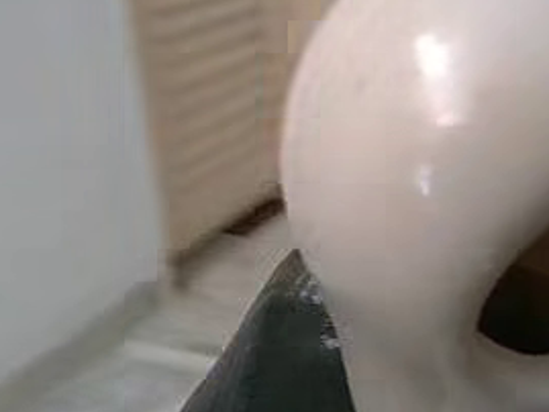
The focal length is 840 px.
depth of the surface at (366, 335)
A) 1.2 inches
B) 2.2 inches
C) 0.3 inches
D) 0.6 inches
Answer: B) 2.2 inches
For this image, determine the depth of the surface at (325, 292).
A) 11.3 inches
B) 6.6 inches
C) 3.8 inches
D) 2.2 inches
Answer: D) 2.2 inches
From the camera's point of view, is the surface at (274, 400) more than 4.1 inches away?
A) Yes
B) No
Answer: B) No
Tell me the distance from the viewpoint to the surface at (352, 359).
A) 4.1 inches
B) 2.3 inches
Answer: B) 2.3 inches
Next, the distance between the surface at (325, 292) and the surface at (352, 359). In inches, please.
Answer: 0.2 inches.
